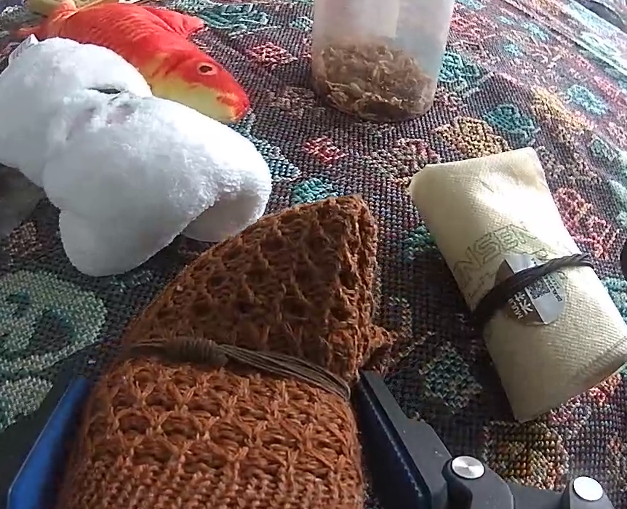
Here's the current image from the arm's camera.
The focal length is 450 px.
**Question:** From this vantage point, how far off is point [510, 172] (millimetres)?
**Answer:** I'd say 188 mm.

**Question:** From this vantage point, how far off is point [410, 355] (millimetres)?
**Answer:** I'd say 169 mm.

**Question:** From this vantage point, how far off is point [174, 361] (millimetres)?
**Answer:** I'd say 94 mm.

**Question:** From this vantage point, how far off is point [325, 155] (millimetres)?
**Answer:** I'd say 236 mm.

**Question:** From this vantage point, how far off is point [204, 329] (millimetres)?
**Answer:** I'd say 102 mm.

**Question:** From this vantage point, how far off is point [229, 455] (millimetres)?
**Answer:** I'd say 76 mm.

